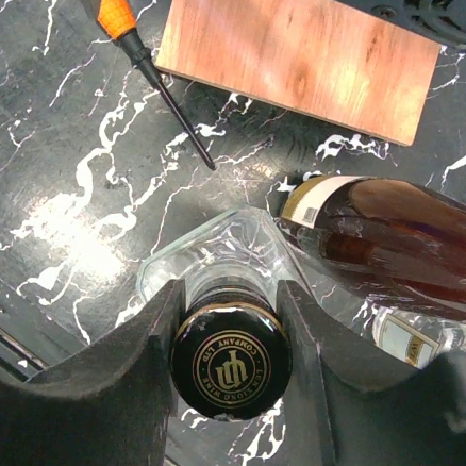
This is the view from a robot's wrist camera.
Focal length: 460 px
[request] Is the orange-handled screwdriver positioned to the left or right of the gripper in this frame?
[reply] Left
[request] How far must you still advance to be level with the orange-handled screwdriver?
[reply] 25.7 centimeters
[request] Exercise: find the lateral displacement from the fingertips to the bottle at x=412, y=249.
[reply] 8.1 centimeters right
